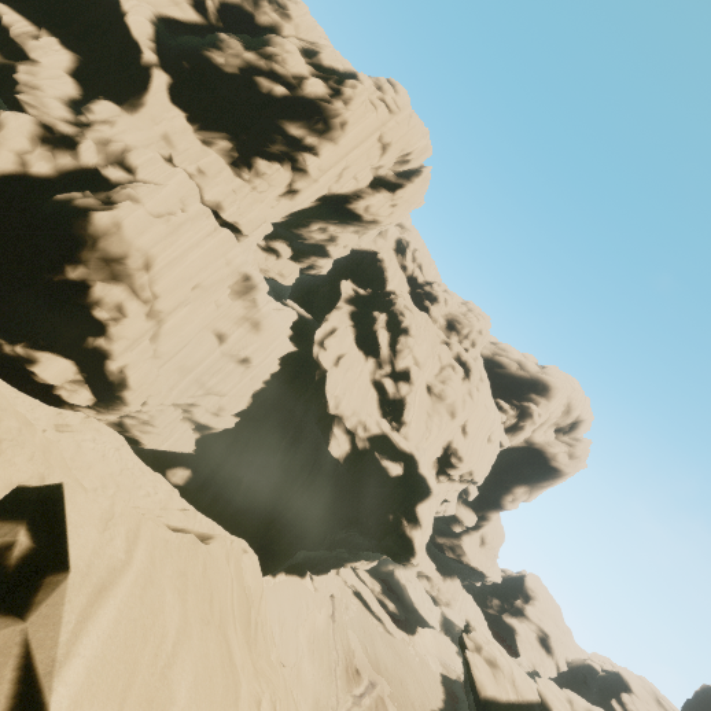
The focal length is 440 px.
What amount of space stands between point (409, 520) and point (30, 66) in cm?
3965

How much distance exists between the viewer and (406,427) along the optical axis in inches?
1586

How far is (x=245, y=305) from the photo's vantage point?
33.3 meters

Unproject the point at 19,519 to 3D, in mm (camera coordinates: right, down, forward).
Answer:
(-2609, 1278, 3650)

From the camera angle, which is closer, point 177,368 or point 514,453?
point 177,368

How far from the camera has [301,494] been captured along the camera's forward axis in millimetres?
37304

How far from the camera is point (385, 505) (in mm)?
36210

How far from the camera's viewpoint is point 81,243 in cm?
2538

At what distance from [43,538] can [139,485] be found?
1475 centimetres

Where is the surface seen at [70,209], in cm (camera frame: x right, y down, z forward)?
(-1530, -794, 2461)

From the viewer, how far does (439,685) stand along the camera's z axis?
58.7 metres

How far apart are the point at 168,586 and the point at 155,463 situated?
112 ft

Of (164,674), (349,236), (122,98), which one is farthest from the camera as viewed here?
(349,236)

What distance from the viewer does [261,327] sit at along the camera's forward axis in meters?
34.6

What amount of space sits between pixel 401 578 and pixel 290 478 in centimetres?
4173

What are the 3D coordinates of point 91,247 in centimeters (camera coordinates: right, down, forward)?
(-1472, -608, 2551)

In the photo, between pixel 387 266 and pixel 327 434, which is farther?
pixel 387 266

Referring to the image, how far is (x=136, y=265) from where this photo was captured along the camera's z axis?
26.4 metres

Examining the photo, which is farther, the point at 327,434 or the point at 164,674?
the point at 327,434

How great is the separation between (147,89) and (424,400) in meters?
33.8

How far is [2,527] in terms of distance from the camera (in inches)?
141

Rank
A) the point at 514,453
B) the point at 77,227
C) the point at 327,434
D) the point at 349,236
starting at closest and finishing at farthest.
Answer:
the point at 77,227, the point at 327,434, the point at 349,236, the point at 514,453

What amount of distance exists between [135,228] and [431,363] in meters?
32.0
